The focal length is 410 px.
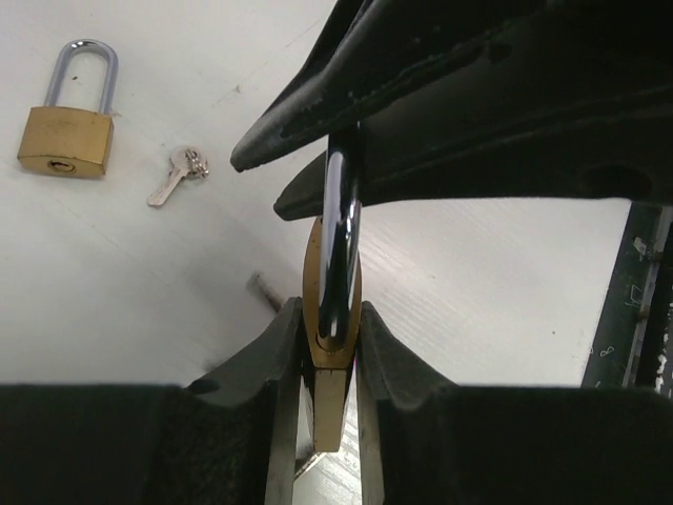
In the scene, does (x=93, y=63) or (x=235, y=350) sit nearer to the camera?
(x=235, y=350)

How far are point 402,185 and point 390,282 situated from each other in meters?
0.12

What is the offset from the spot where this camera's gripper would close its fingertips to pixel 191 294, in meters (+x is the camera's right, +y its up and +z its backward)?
(-0.057, 0.004, -0.017)

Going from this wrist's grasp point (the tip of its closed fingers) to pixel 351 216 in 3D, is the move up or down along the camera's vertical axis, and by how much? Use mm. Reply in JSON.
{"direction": "up", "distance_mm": 27}

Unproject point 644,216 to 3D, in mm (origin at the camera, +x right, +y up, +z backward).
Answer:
(233, 32, -309)

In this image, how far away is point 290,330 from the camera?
0.362 feet

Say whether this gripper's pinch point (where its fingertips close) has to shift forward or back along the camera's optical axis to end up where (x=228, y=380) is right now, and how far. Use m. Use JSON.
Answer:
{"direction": "back", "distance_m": 0.072}

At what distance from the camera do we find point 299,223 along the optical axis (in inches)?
7.63

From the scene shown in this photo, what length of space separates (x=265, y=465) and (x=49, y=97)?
0.625ft

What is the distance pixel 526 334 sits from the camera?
21.3cm

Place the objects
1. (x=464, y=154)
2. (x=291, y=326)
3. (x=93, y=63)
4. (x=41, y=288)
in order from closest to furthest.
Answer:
(x=464, y=154)
(x=291, y=326)
(x=41, y=288)
(x=93, y=63)

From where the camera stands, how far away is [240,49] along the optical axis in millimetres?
221

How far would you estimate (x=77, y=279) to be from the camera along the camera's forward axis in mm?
155

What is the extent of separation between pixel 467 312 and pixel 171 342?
13.8cm

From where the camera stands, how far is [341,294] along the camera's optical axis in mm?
96

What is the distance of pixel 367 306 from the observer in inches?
5.45

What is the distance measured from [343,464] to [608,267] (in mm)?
203

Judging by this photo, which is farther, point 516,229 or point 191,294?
point 516,229

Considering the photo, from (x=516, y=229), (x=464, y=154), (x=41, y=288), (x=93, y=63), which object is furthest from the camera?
(x=516, y=229)

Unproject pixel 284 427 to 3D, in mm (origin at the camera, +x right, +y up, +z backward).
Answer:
(-9, -29, -69)

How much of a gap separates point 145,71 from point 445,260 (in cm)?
17.7

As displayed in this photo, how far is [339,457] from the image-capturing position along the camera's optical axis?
0.532 feet

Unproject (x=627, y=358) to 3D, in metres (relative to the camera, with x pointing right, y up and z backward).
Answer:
(0.179, -0.062, -0.252)

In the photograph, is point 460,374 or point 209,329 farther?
point 460,374

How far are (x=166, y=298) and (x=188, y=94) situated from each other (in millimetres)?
104

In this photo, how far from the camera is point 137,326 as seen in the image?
15.6 centimetres

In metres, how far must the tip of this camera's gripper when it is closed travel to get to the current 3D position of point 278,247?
0.05
